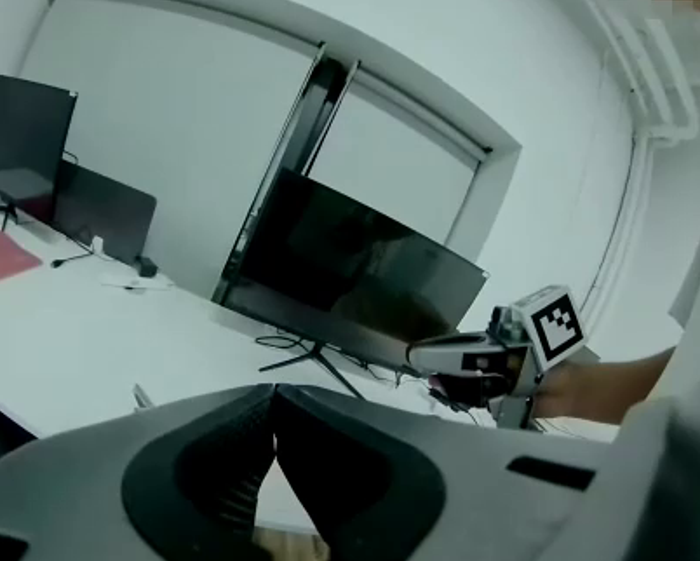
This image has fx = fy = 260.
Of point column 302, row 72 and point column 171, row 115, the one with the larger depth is point column 302, row 72.
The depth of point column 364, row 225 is 598 mm.
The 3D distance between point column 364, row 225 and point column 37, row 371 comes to 695 mm.
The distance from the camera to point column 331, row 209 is 568 mm.
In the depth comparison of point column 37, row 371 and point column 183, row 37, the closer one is point column 37, row 371.
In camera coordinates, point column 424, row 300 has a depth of 708 mm.
